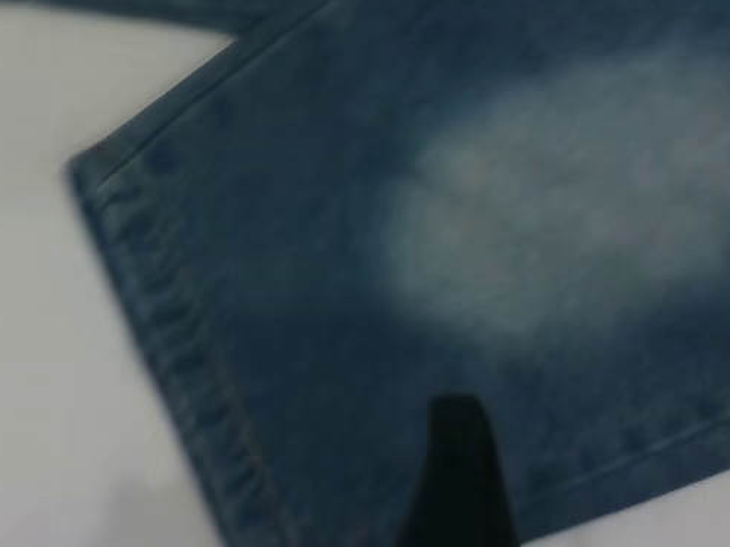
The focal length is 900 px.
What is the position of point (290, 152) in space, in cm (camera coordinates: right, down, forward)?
(-2.5, -4.2, 30.6)

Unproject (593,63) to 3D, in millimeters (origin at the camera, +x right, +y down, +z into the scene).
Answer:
(80, -73, 317)

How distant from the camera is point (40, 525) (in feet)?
0.983

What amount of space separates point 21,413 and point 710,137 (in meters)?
0.256

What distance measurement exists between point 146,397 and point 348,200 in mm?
96

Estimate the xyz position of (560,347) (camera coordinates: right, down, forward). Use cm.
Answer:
(6.9, 2.6, 32.1)

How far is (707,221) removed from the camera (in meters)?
0.327

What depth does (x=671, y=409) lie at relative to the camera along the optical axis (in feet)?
1.072

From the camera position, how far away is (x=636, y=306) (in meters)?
0.325

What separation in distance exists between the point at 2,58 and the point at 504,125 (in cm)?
17.1

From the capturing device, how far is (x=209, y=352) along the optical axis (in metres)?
0.305

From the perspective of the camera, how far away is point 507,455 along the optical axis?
10.6 cm

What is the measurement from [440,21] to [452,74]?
0.019 m

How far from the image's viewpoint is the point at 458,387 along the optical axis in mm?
314

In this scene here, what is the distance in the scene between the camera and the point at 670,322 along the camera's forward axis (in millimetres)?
327

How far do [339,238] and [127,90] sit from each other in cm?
8.7

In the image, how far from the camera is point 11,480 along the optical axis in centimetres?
30.0

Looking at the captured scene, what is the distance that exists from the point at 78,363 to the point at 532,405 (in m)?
0.156
